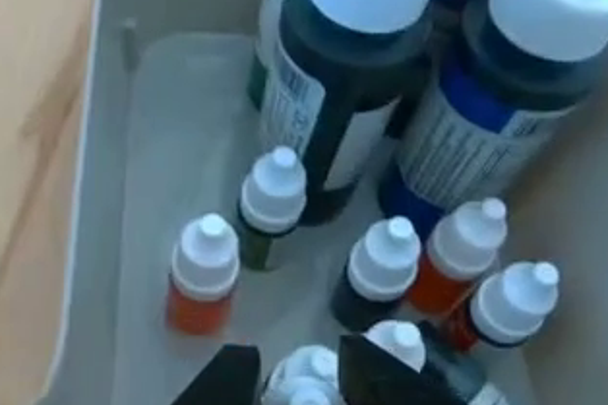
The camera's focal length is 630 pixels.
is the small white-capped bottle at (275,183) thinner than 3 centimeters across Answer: yes
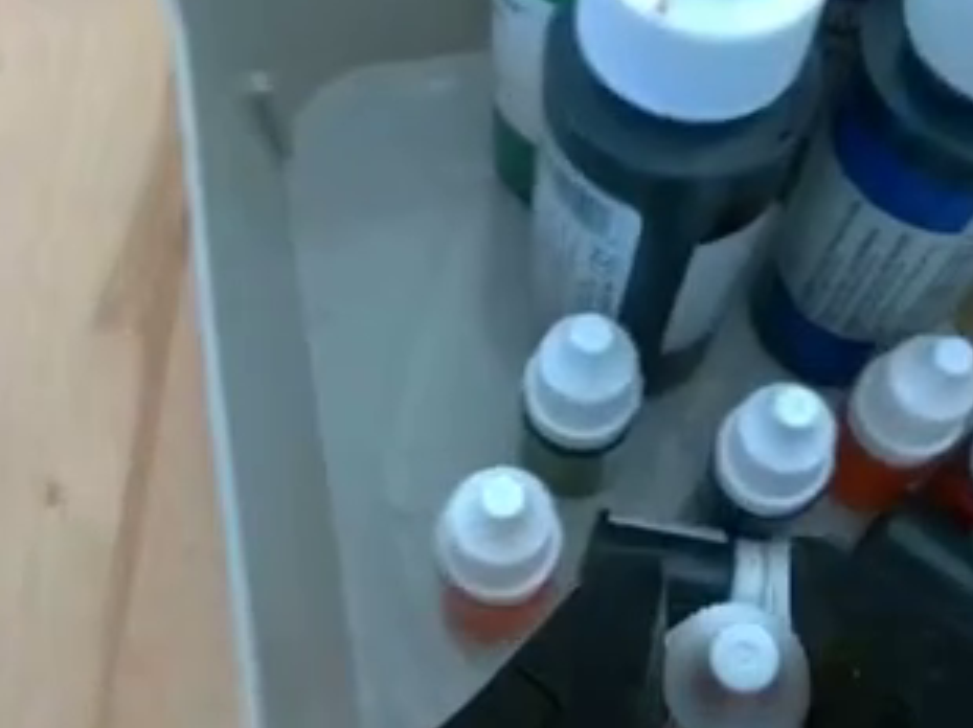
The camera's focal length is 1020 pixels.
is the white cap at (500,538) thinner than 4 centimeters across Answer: yes
